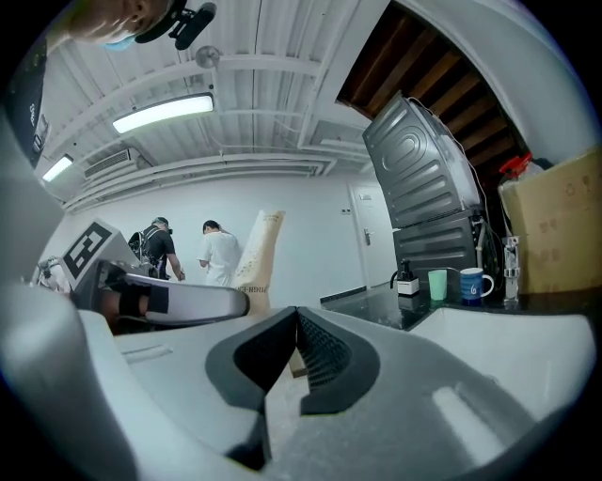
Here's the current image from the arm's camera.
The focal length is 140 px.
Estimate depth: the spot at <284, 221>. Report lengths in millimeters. 2206 millimeters or so.
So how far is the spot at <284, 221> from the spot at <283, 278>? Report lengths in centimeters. About 87.7 centimeters apart.
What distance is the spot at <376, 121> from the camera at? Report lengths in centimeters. I'd estimate 78.5 centimeters.
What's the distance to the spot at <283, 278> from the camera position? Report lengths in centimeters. About 204.1 centimeters from the camera.
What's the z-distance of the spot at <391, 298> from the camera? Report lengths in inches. Depth: 18.8 inches.
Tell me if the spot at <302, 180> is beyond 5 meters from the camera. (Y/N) N
